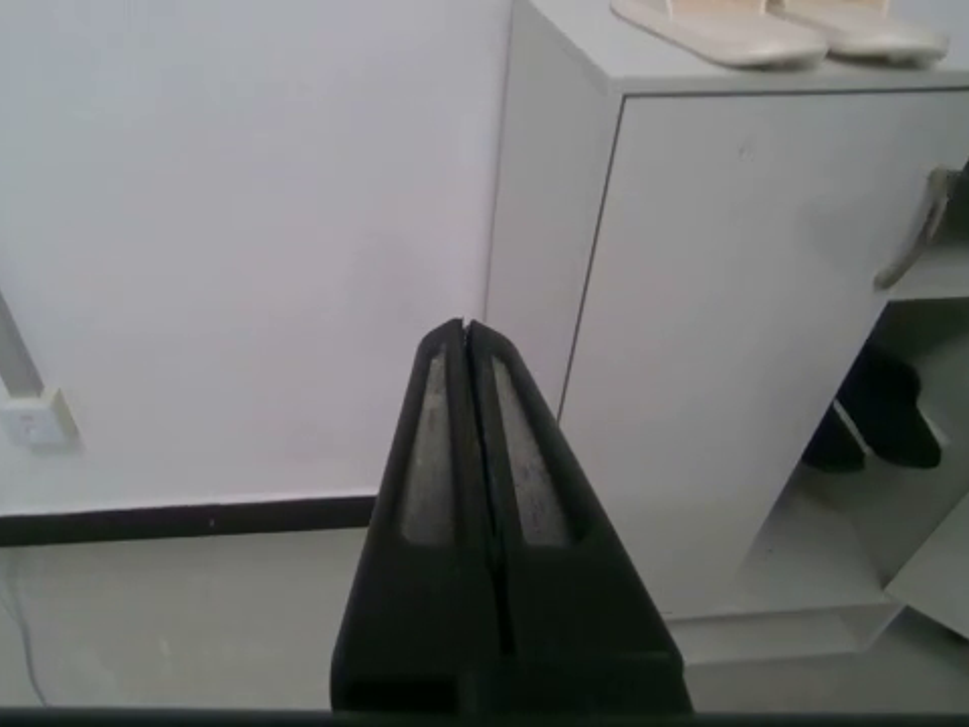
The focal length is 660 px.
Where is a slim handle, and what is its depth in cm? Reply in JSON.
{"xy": [941, 180], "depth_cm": 48.4}
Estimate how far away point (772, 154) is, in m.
0.46
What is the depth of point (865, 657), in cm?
102.6
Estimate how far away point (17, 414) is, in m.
0.86
